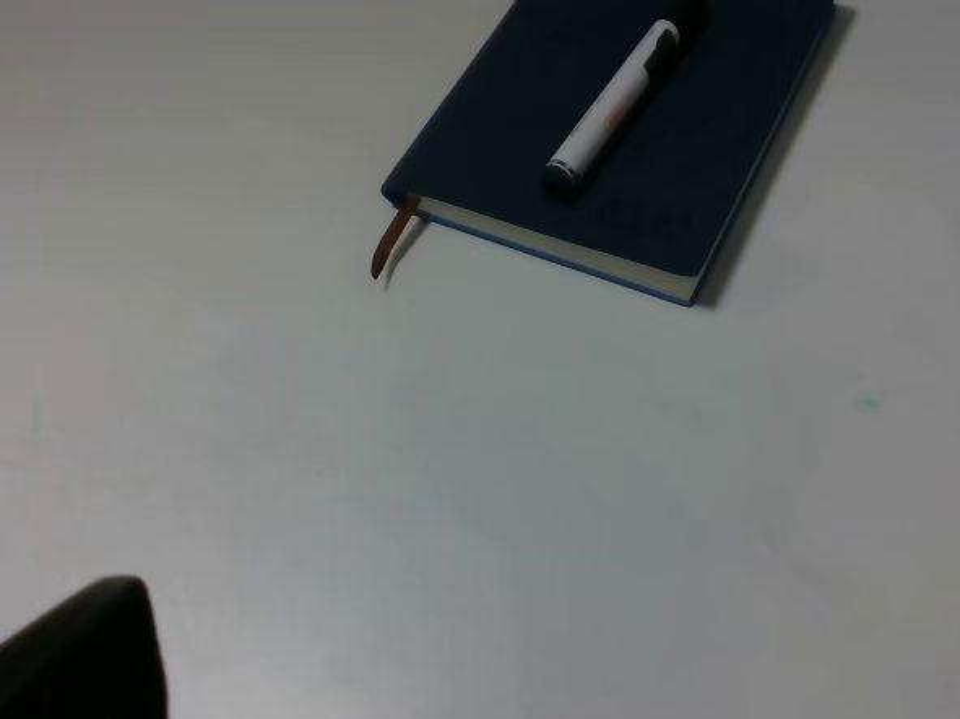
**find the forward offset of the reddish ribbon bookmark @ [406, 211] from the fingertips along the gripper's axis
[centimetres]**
33.5 centimetres

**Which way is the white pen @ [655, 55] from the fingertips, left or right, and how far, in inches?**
right: 2.2 inches

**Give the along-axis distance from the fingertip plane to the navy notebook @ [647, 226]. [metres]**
0.311 metres

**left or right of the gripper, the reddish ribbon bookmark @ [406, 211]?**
left

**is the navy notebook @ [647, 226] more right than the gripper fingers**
yes

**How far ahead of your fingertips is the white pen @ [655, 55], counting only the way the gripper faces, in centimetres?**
37.7 centimetres

